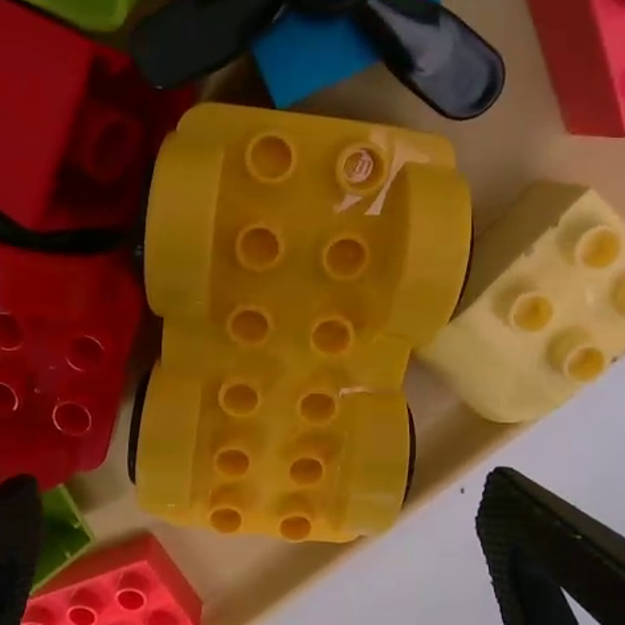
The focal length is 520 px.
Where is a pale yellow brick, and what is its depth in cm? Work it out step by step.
Pixel: (567, 301)
Edges: (477, 243), (602, 371)
Size in pixels = sqrt((602 - 477)**2 + (371 - 243)**2) = 179 px
Real size ~ 3.6 cm
Distance from the camera = focal length * real size / size in pixels = 520 * 3.6 / 179 = 10.5 cm
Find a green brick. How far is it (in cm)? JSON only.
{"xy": [60, 534], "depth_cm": 13.8}
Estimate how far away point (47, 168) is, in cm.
8.4
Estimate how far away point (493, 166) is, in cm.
11.2
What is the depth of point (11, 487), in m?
0.084
